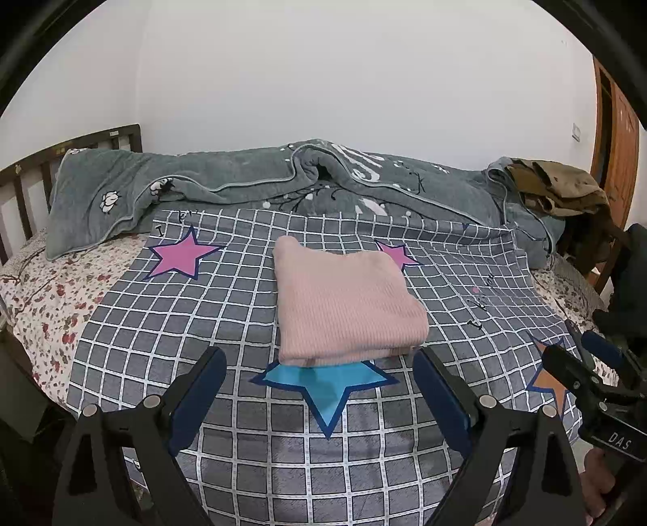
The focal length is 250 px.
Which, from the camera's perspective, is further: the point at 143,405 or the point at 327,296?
the point at 327,296

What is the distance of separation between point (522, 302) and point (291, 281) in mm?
520

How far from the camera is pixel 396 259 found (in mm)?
535

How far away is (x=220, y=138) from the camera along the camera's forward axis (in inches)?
33.43

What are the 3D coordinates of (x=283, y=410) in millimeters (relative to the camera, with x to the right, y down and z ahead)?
(-40, 141, 246)

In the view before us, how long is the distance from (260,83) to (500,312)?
106.1 cm

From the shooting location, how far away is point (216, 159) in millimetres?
627

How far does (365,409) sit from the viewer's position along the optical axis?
252 millimetres

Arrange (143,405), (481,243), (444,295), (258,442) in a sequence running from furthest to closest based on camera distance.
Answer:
(481,243), (444,295), (258,442), (143,405)

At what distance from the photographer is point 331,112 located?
2.582 feet

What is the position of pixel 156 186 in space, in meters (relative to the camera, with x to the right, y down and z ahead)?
(-0.401, -0.233, 0.484)

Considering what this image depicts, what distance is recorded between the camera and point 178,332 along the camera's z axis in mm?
302

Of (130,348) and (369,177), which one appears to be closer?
(130,348)

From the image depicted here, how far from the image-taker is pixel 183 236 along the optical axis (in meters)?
0.509

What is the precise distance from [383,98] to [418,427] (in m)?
1.011

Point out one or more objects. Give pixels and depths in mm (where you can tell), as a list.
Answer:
- pink folded garment [344, 304]: 305 mm
- rumpled grey blanket [243, 182]: 575 mm
- blue star [324, 380]: 275 mm
- grey checked cover [170, 324]: 312 mm
- bed [37, 291]

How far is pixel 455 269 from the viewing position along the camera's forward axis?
1.694 ft

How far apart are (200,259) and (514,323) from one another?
0.626 metres
